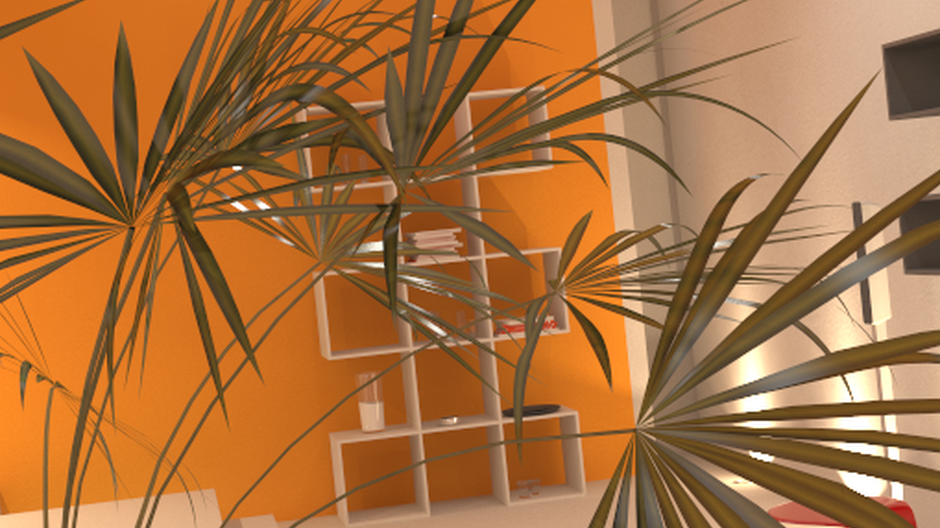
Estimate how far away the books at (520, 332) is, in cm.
800.5
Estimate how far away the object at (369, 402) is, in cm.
794.4
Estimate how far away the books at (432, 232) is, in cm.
798.3
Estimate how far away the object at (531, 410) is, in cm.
805.5
